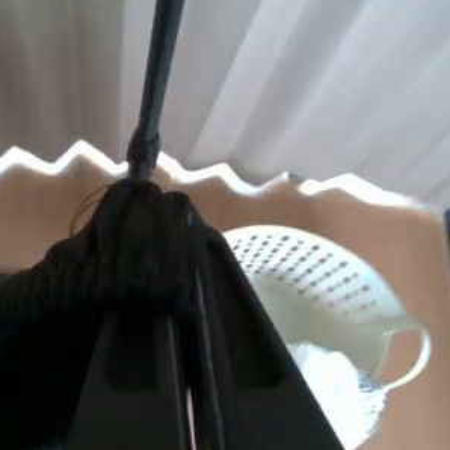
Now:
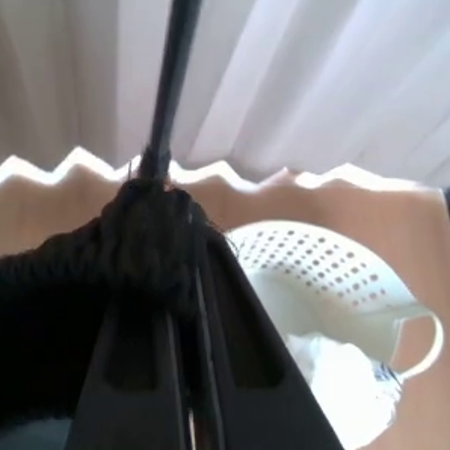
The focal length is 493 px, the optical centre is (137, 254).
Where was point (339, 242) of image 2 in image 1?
[332, 251]
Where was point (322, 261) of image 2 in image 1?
[315, 270]
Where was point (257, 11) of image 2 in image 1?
[263, 14]
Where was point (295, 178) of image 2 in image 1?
[294, 184]
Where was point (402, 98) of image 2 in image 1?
[403, 112]
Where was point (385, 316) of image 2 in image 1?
[374, 327]
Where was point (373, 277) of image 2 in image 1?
[365, 287]
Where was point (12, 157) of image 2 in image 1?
[15, 148]
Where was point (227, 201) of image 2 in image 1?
[226, 203]
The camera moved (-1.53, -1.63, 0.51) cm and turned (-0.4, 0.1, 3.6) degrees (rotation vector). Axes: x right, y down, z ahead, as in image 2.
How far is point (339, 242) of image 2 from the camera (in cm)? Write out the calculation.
Same point in image 1: (332, 251)
Lens distortion: small
Without the rotation = (332, 251) rotated by (0.4, -0.1, -3.6) degrees = (330, 235)
Disparity in x = 330 - 339 = -9 px, too small to triangulate
Depth ≈ 107.9 cm
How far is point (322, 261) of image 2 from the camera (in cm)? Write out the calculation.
Same point in image 1: (315, 270)
Lens distortion: small
Without the rotation = (315, 270) rotated by (0.4, -0.1, -3.6) degrees = (315, 255)
Disparity in x = 315 - 322 = -7 px, too small to triangulate
Depth ≈ 116.8 cm
